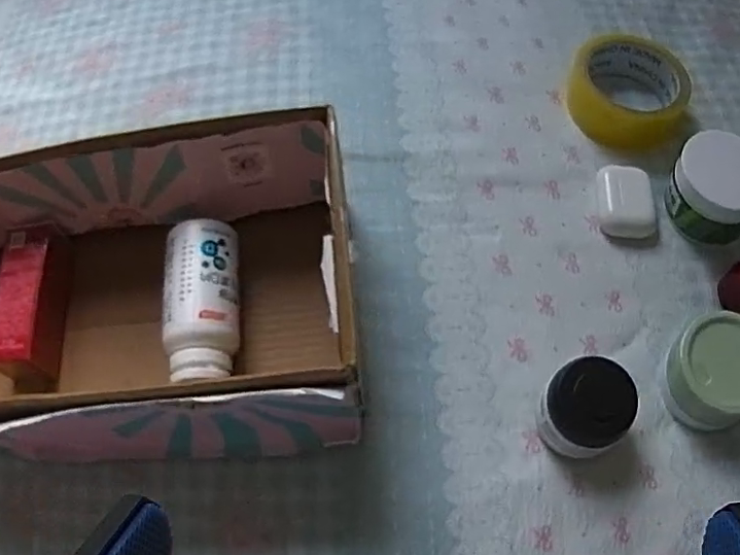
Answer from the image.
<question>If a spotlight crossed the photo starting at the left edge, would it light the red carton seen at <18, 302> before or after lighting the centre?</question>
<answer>Before</answer>
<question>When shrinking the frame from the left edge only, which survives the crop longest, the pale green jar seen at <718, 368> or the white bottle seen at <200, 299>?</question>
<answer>The pale green jar</answer>
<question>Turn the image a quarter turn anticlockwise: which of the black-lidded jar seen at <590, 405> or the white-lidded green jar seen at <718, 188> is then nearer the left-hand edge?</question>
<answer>The white-lidded green jar</answer>
